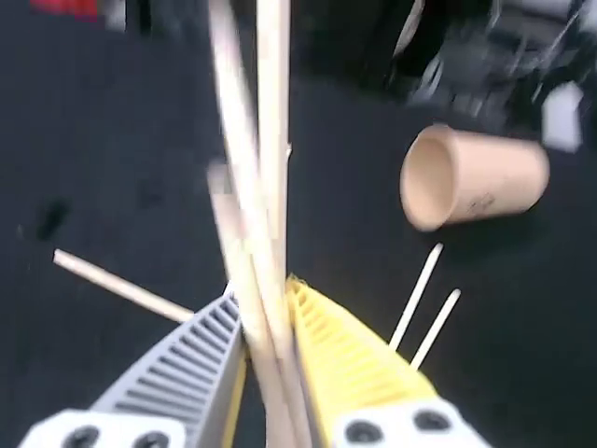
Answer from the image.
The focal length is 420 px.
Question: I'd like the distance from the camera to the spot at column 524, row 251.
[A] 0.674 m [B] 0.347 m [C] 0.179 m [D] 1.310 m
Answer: B

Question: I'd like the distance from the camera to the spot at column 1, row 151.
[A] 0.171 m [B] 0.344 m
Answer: B

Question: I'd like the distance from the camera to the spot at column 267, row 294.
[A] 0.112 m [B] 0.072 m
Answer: A

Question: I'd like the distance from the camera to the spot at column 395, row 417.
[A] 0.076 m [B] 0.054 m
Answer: A

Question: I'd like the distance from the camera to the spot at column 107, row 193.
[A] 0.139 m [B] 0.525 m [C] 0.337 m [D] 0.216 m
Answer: C

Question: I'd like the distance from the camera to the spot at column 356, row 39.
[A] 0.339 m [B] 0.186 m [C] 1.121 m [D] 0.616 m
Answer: D

